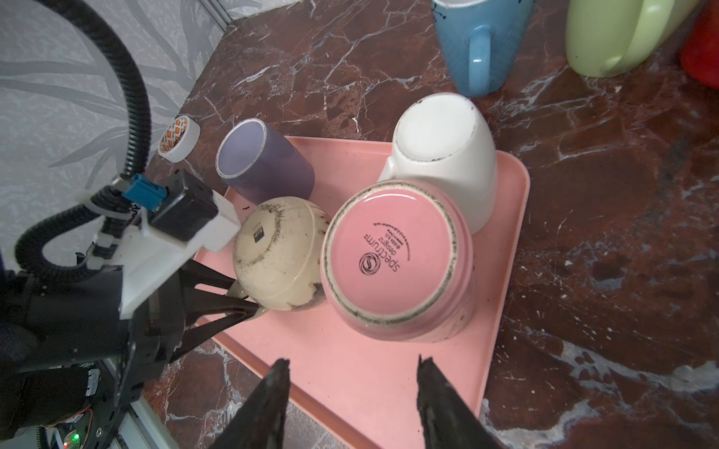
how far left right up down to get on the pink mug near (398,251)
A) 2.7 cm left / 1.5 cm up B) 2.7 cm right / 1.5 cm up
-> B) 2.7 cm right / 1.5 cm up
how far left right up down to get on the white mug near (443,144)
A) 6.0 cm left / 5.9 cm up B) 6.0 cm right / 5.9 cm up C) 6.0 cm right / 5.9 cm down D) 6.0 cm left / 5.9 cm down
-> B) 6.0 cm right / 5.9 cm up
how far left right up down to get on the green mug near (615,30)
A) 20.5 cm right / 12.6 cm down B) 20.5 cm left / 12.6 cm down C) 20.5 cm right / 12.6 cm up D) 20.5 cm left / 12.6 cm up
-> C) 20.5 cm right / 12.6 cm up
how far left right up down to get on the blue mug near (480,28)
A) 10.7 cm left / 12.9 cm up B) 10.7 cm left / 12.9 cm down C) 10.7 cm right / 12.9 cm down D) 10.7 cm right / 12.9 cm up
-> D) 10.7 cm right / 12.9 cm up
how far left right up down to get on the purple mug near (260,164)
A) 9.0 cm left / 2.3 cm up B) 9.0 cm right / 2.3 cm up C) 9.0 cm left / 2.3 cm down D) 9.0 cm right / 2.3 cm down
-> A) 9.0 cm left / 2.3 cm up
Moving forward 20 cm along where it's aimed, does the hand stay short of the cream mug near (281,237)?
A) No B) Yes
-> A) No
